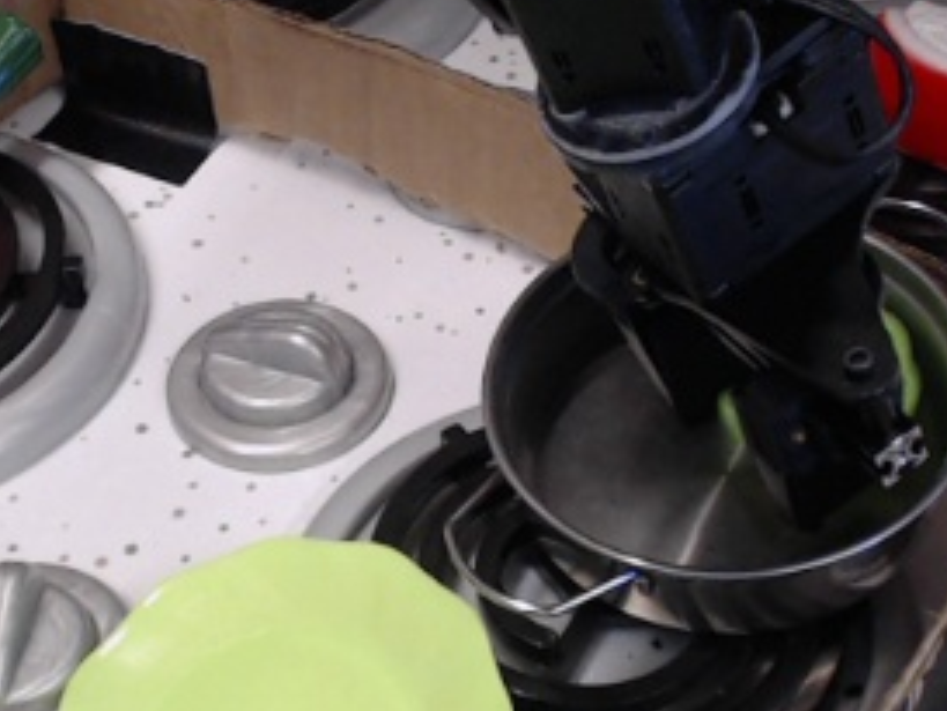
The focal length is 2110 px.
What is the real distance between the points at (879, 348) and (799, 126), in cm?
4.1
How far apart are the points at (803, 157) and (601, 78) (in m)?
0.05
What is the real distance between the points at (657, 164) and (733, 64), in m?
0.02
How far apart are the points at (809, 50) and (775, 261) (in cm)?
4.4
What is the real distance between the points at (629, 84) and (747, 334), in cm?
5.5
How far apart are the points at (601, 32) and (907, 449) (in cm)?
9.7
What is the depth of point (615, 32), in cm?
33.9
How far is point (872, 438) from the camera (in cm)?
37.6
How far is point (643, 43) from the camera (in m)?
0.34
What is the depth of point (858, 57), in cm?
36.5
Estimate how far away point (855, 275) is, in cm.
37.7
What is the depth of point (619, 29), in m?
0.34
